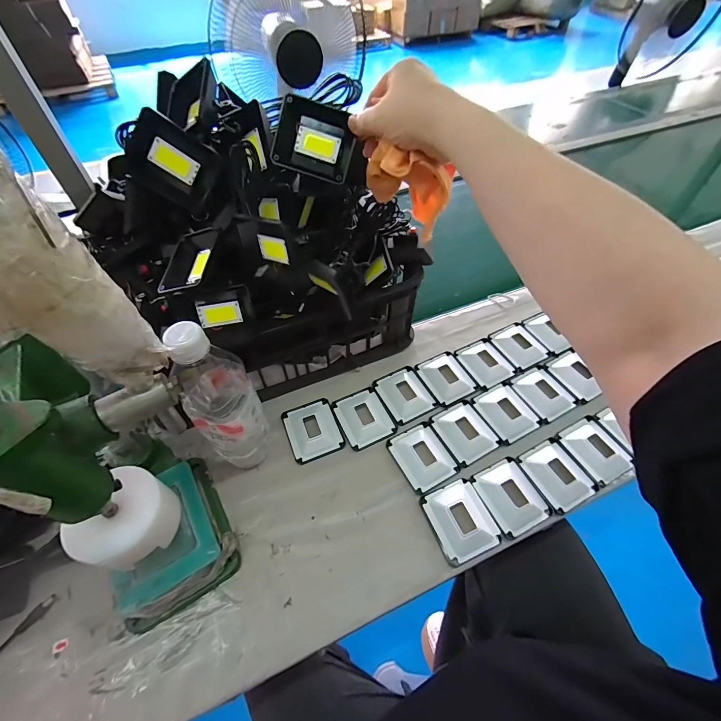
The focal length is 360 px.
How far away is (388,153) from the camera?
0.321 metres

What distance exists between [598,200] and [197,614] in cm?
49.9

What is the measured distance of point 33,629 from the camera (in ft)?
1.216

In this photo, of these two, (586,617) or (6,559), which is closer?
(6,559)

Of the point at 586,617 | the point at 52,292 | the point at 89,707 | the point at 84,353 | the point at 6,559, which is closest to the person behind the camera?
the point at 52,292

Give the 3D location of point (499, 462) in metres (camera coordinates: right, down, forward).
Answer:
(0.178, 0.131, 0.466)

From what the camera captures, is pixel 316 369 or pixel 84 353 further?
pixel 316 369

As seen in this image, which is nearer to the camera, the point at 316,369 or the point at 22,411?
the point at 22,411

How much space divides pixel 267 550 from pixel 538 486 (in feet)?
1.080

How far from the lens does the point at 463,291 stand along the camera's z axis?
659mm

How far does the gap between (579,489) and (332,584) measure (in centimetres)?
31.2

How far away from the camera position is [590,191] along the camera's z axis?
0.224 metres

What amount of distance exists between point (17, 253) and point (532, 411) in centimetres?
53.7

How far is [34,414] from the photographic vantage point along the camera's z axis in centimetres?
22.0

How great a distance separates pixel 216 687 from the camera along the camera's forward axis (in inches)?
13.50

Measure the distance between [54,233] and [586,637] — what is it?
27.24 inches

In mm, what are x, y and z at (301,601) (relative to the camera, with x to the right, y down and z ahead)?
(-62, 252, 380)

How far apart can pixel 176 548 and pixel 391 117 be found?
45.7 cm

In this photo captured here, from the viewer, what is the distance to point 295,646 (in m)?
0.359

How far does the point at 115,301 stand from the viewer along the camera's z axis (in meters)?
0.221

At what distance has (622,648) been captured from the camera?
1.525ft

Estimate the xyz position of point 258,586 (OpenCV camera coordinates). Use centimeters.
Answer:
(-10.9, 24.0, 38.6)

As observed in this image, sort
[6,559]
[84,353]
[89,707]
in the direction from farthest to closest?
1. [6,559]
2. [89,707]
3. [84,353]
